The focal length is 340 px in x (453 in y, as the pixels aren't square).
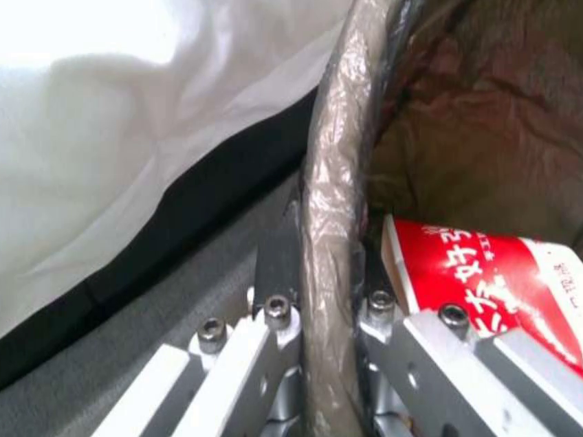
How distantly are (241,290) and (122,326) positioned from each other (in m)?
0.113

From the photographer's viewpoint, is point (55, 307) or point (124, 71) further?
point (55, 307)

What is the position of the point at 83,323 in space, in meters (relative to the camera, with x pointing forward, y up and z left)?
(0.284, -0.069, 0.181)

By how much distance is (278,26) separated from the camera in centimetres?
20.9

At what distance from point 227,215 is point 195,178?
7.1cm

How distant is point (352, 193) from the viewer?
10.1cm

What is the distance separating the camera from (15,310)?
0.177 metres

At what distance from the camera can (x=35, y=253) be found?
15.7 cm

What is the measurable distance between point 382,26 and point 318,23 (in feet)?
0.494

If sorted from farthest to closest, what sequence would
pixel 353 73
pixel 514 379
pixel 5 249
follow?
pixel 5 249 → pixel 353 73 → pixel 514 379

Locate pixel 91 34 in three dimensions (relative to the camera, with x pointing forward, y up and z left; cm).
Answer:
(12.7, 5.4, 7.8)

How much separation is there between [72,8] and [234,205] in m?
0.256

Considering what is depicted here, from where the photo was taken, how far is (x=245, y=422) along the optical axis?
3.06 inches

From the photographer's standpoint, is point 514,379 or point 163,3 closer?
point 514,379

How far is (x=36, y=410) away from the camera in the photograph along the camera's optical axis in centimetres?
25.0

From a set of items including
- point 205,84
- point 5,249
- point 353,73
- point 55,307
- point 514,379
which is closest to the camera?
point 514,379

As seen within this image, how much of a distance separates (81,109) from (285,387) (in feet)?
0.389

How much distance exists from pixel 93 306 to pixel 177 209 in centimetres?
9.6

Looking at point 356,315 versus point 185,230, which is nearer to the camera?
point 356,315

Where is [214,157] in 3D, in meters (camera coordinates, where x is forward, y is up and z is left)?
(0.309, 0.043, 0.072)

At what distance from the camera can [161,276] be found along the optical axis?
0.324 m

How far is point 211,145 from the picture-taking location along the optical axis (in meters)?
0.250

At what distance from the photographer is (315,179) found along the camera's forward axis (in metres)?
0.102
